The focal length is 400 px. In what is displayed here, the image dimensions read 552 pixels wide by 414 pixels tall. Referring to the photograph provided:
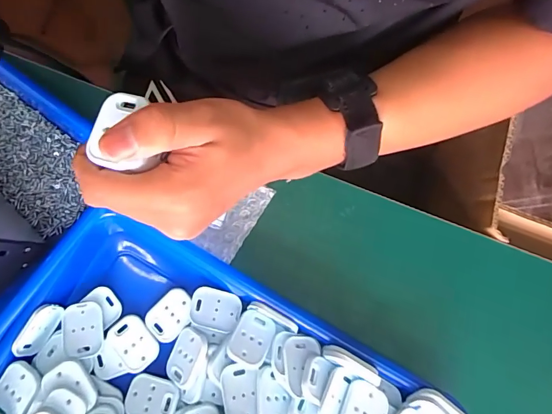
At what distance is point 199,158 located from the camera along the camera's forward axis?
8.06 inches

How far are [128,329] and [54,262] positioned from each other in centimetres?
7.7

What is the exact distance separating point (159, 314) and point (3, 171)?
0.588 feet

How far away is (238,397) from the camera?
29.9cm

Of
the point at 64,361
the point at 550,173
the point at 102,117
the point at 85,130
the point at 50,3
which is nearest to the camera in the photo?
the point at 102,117

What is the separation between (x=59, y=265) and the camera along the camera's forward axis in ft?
0.964

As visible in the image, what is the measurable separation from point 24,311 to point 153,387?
4.38 inches

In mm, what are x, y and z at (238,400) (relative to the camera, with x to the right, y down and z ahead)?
(-29, 136, 298)

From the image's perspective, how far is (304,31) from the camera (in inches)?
11.10

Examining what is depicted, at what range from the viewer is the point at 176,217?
0.210 meters

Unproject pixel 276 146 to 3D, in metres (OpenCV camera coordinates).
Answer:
(-0.001, -0.038, 0.240)

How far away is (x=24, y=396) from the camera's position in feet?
0.921

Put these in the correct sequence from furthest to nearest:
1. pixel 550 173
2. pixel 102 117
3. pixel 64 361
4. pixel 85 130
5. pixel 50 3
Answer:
pixel 550 173, pixel 50 3, pixel 85 130, pixel 64 361, pixel 102 117

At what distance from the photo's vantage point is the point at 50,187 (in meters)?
0.315

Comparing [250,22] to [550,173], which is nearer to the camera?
[250,22]

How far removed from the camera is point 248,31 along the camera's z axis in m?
0.297

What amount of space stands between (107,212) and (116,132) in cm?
14.3

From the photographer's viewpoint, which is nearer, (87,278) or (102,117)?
(102,117)

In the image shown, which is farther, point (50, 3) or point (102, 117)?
point (50, 3)

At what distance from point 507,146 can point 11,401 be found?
45.0 cm

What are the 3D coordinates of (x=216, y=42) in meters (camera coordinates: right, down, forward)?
(-0.050, -0.135, 0.308)

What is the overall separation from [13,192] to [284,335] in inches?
9.85

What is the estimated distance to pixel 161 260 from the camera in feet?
1.064
